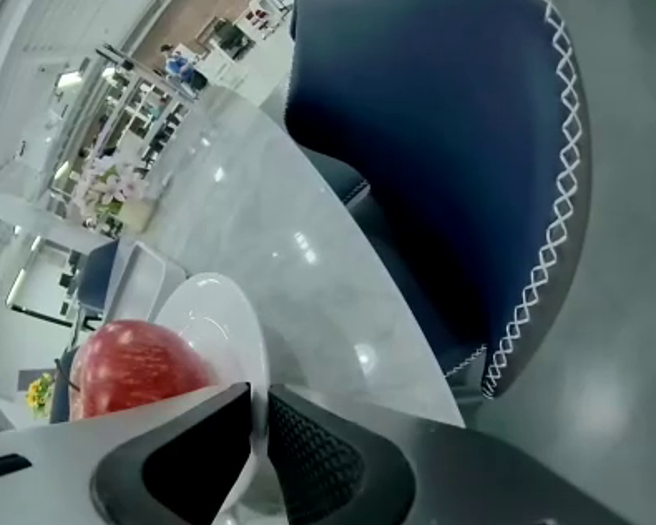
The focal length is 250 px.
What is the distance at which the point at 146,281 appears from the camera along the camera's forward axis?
0.317 metres

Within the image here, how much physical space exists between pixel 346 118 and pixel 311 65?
0.258ft

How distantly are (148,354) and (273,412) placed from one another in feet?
0.229

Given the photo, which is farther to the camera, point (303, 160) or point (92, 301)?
point (92, 301)

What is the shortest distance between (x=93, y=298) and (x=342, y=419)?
3.048 feet

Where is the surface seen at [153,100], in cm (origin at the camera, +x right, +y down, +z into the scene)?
(-170.3, -173.4, 190.9)

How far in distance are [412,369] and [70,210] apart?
3.512m

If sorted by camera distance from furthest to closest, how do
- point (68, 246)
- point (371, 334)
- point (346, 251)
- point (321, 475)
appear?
1. point (68, 246)
2. point (346, 251)
3. point (371, 334)
4. point (321, 475)

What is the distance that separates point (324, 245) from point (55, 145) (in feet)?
10.434

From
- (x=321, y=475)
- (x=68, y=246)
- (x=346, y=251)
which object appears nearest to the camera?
(x=321, y=475)

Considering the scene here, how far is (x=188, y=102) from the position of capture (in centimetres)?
194.9

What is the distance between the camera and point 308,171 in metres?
0.212

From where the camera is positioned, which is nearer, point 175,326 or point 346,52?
point 175,326

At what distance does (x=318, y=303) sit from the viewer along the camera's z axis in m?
0.159

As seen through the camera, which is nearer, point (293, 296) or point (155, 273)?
point (293, 296)

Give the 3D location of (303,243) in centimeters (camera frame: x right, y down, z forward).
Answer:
(-1.8, -1.4, 18.5)

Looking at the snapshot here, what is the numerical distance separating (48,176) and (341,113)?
138.12 inches

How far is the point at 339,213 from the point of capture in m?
0.176

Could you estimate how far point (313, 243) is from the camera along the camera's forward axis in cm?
17.9

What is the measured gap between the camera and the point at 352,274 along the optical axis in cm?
15.3

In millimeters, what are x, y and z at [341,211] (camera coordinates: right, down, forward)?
(10, -35, 175)

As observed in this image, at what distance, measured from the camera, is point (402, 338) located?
125mm

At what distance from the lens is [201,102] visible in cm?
67.5
